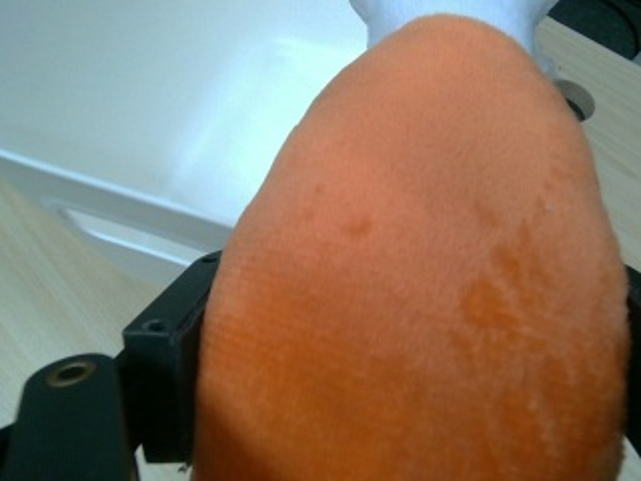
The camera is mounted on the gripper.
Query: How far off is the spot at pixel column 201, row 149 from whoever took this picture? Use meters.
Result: Seen from the camera, the spot at pixel column 201, row 149 lies at a depth of 0.332m.
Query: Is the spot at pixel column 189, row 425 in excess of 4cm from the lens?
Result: yes
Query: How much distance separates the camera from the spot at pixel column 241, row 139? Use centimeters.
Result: The range from the camera to the spot at pixel column 241, row 139 is 33.5cm.
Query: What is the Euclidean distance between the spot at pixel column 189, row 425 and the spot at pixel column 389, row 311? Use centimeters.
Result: The actual distance between the spot at pixel column 189, row 425 and the spot at pixel column 389, row 311 is close to 3.8cm.
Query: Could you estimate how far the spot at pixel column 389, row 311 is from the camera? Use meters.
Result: In camera coordinates, the spot at pixel column 389, row 311 has a depth of 0.058m.
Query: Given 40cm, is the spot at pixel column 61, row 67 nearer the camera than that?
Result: yes
